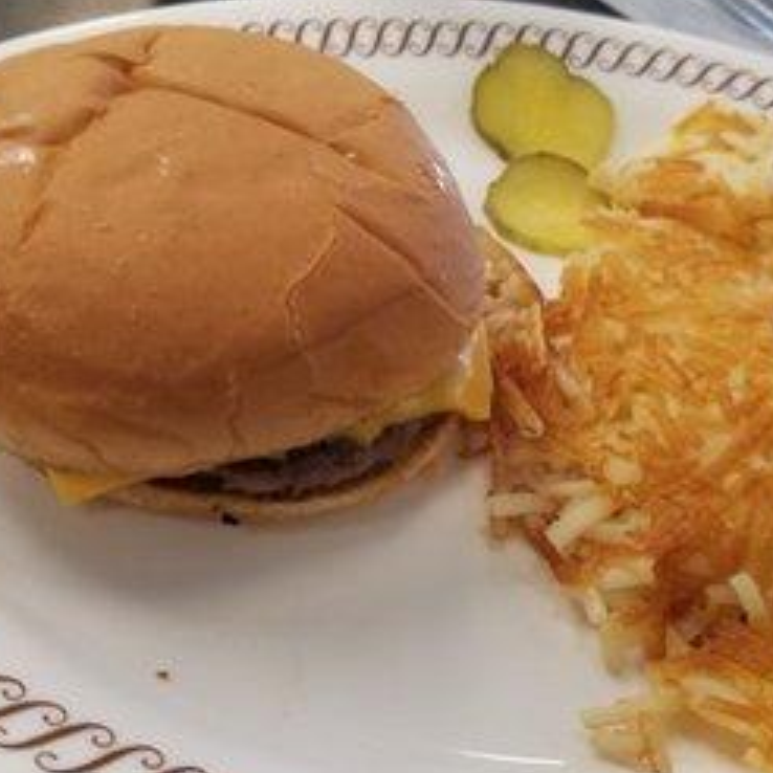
[request] Any idea how far the bottom bun at pixel (293, 504) is from the melted cheese slice at pixel (428, 400)?
(A) 1.8 centimetres
(B) 1.1 centimetres
(C) 3.1 centimetres
(D) 5.2 centimetres
[reply] (C) 3.1 centimetres
[request] Between the top bun at pixel (168, 249) and the spot at pixel (249, 705), what's the distance?
(A) 7.7 centimetres
(B) 13.1 centimetres
[reply] (A) 7.7 centimetres
[request] So how far away from us is the bottom bun at pixel (293, 504) in this picture?
(A) 37.4 centimetres
(B) 124.6 centimetres
(C) 55.8 centimetres
(D) 83.4 centimetres
[reply] (A) 37.4 centimetres
[request] Range to the top bun at pixel (168, 249)?
(A) 109.0 centimetres
(B) 61.1 centimetres
(C) 34.3 centimetres
[reply] (C) 34.3 centimetres
[request] how far is the spot at pixel (331, 243) from the spot at pixel (520, 708) in real life
(A) 14.7 centimetres
(B) 25.0 centimetres
(C) 8.6 centimetres
(D) 5.1 centimetres
[reply] (C) 8.6 centimetres
[request] How far off is the spot at pixel (331, 243) from whoever took this picture?
(A) 35.1 centimetres
(B) 66.0 centimetres
(C) 123.8 centimetres
(D) 232.4 centimetres
[reply] (A) 35.1 centimetres
[request] I'd like the distance from the camera to the melted cheese slice at pixel (428, 400).
(A) 174.4 centimetres
(B) 17.7 centimetres
(C) 37.9 centimetres
(D) 81.3 centimetres
[reply] (C) 37.9 centimetres
